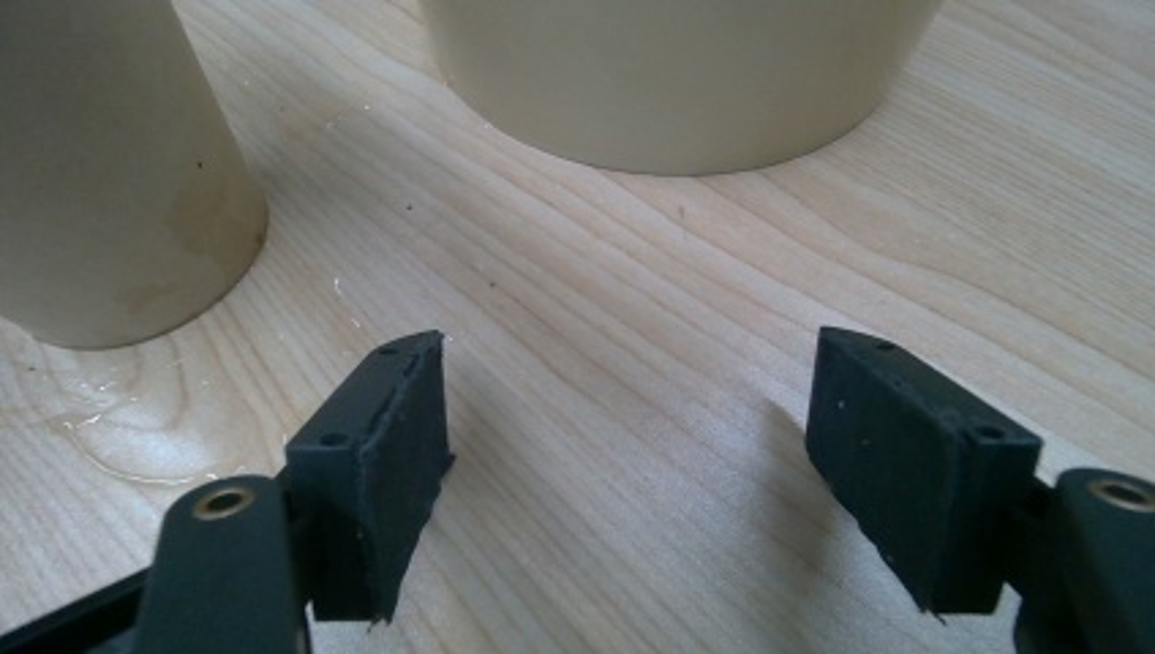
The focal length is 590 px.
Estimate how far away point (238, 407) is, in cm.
11.0
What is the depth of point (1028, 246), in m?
0.13
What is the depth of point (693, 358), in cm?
11.5
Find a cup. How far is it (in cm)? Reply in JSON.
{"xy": [668, 88], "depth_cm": 11.8}
